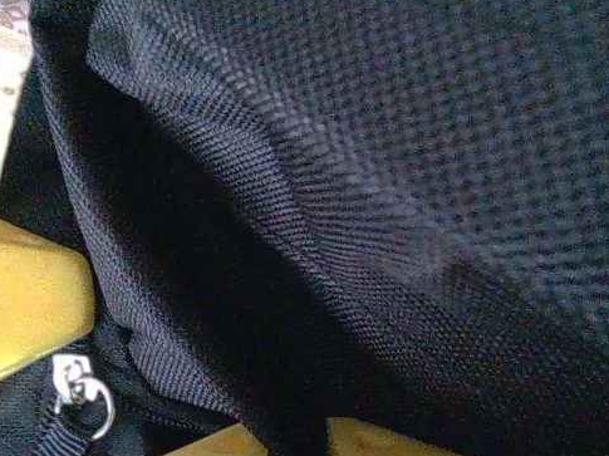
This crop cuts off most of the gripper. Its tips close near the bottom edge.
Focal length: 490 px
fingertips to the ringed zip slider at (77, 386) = 0.046 m.
